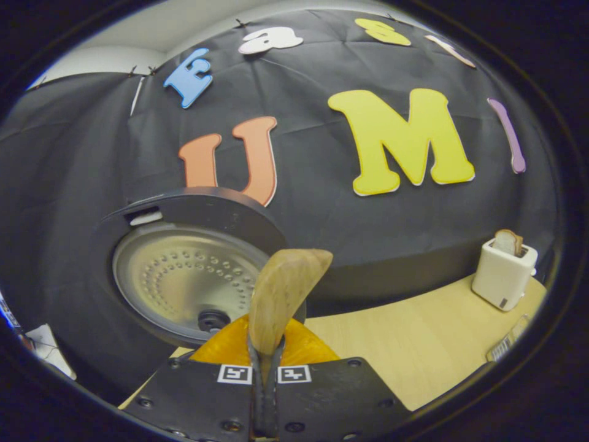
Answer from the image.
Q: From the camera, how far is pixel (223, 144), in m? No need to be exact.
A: 0.53
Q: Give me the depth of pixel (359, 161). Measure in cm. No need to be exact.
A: 46
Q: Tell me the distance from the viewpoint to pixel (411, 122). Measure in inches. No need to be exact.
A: 16
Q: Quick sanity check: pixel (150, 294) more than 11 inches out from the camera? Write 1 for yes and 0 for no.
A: 0
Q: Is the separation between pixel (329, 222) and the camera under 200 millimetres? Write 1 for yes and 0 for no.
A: 0
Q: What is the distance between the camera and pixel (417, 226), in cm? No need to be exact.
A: 44
